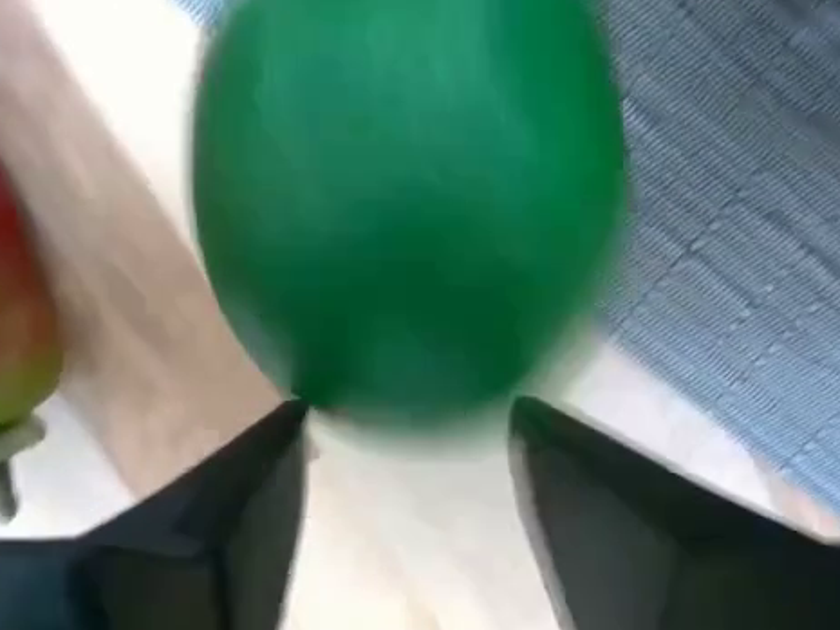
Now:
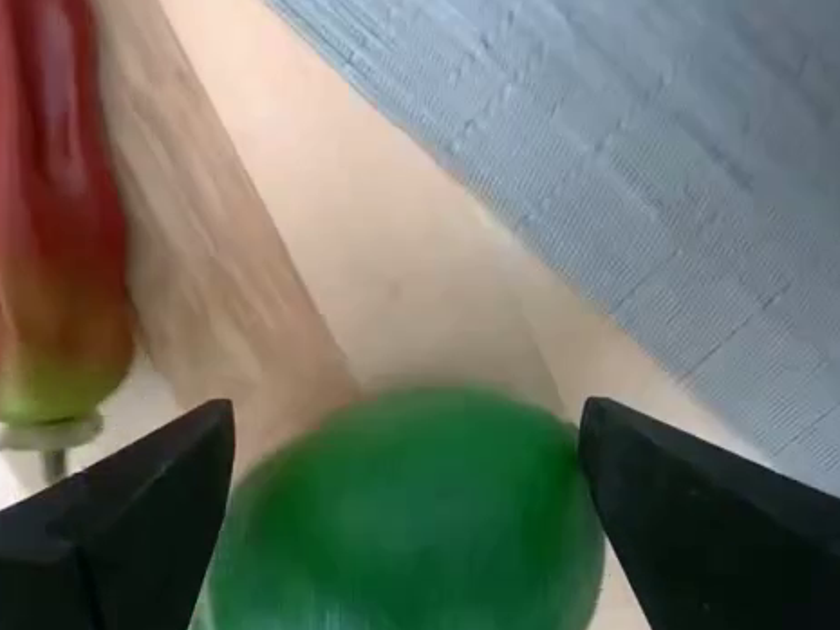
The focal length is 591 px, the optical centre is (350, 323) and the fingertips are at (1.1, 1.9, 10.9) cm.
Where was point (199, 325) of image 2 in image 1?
[94, 331]
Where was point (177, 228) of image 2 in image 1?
[56, 228]
